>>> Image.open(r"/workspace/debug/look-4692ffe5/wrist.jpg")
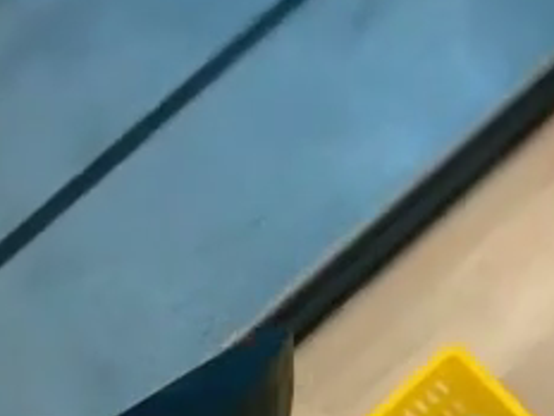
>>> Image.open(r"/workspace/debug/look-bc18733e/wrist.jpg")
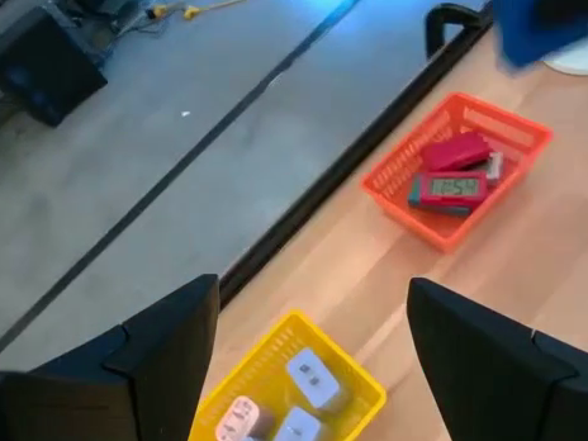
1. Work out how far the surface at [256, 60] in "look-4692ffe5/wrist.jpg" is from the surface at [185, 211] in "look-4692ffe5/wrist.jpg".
I'd say 0.42 m.
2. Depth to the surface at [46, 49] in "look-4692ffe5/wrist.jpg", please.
2.29 m from the camera.
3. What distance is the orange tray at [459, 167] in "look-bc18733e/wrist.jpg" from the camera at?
I'd say 0.44 m.
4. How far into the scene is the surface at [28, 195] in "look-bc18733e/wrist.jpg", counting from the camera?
Its depth is about 2.20 m.
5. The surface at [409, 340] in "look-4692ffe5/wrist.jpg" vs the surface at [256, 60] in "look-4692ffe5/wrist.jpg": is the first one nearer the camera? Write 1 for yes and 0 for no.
1
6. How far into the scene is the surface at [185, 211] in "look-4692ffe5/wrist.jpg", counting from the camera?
About 1.75 m.
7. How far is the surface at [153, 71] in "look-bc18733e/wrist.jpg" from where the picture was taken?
Depth: 2.44 m.
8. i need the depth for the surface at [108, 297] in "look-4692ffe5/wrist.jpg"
About 1.72 m from the camera.
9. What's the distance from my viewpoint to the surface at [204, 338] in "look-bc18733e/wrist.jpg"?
0.09 m, roughly.
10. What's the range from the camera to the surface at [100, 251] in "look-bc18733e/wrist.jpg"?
Depth: 1.80 m.
